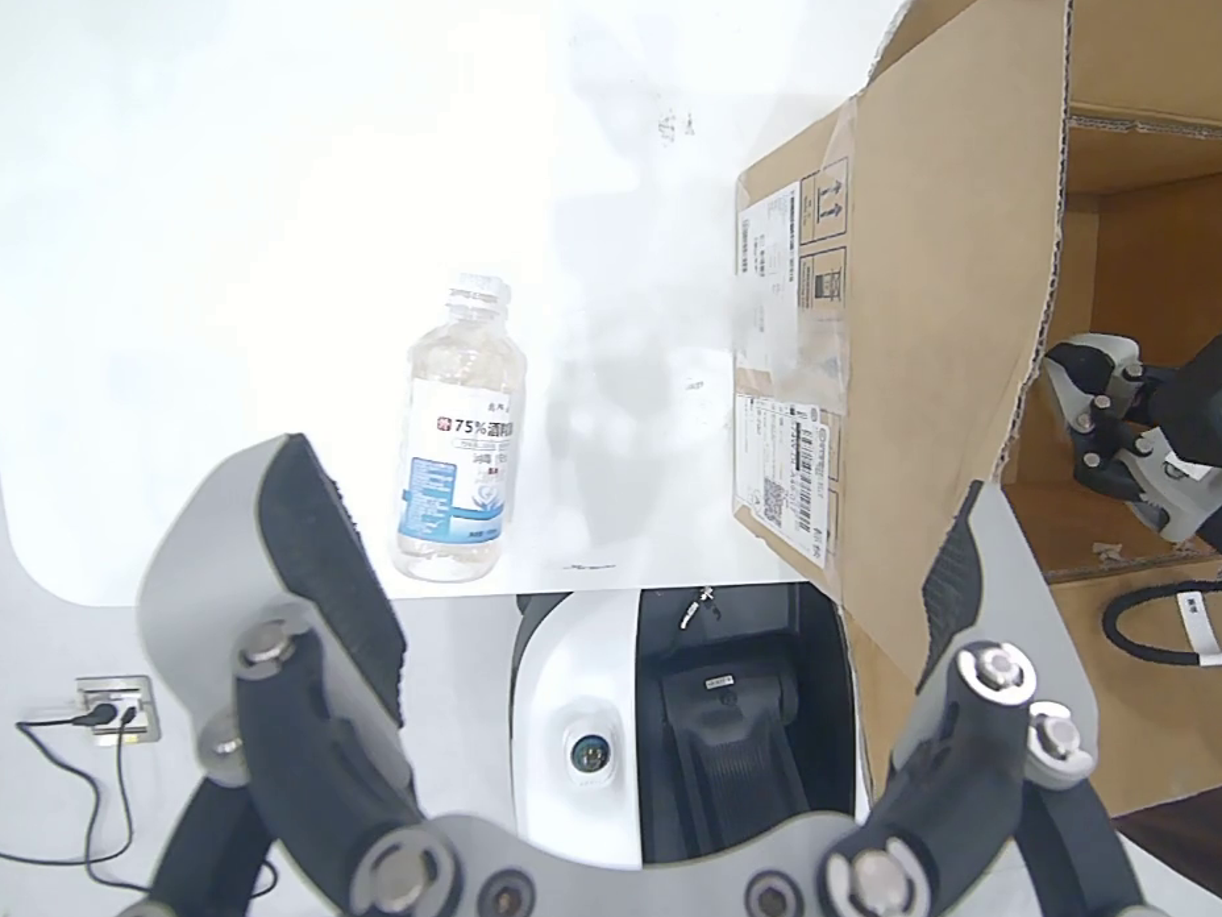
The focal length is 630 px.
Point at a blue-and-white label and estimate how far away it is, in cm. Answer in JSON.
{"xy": [460, 435], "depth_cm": 35.3}
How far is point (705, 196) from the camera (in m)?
0.414
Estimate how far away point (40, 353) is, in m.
0.349
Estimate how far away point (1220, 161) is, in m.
0.347
